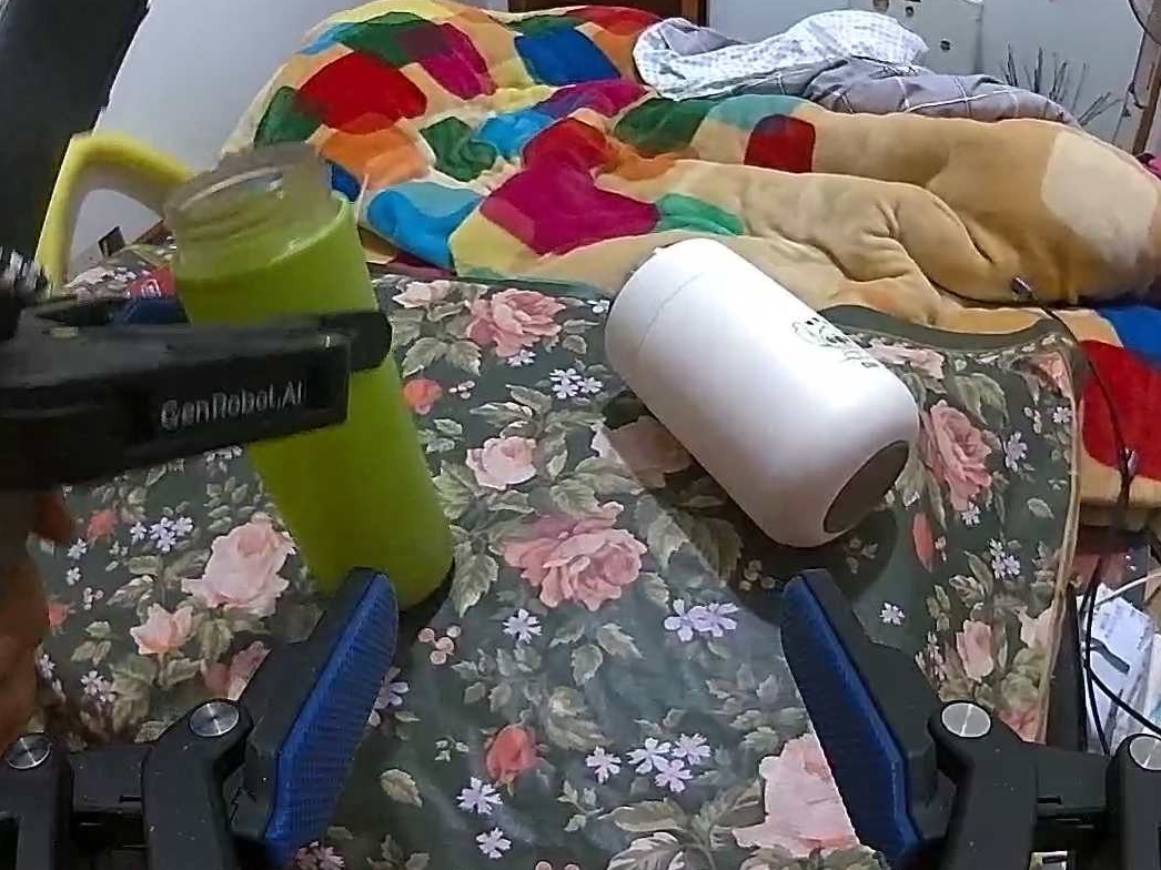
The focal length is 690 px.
The estimated width of the white bottle is eight centimetres.
In camera coordinates, the white bottle has a depth of twenty-five centimetres.
The estimated depth of the cloth from the camera is twenty-three centimetres.
